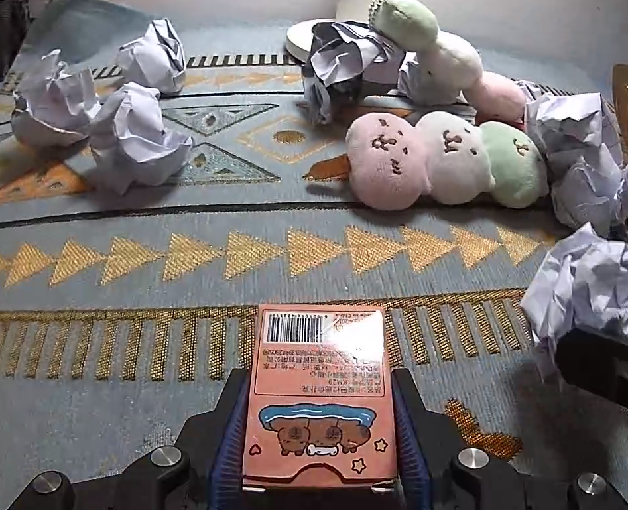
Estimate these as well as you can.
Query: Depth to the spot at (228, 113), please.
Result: Around 250 mm.
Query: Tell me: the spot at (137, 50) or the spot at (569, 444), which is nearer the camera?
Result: The spot at (569, 444).
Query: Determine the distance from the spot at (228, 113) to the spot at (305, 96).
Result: Around 51 mm.
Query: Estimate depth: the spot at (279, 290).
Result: Around 156 mm.
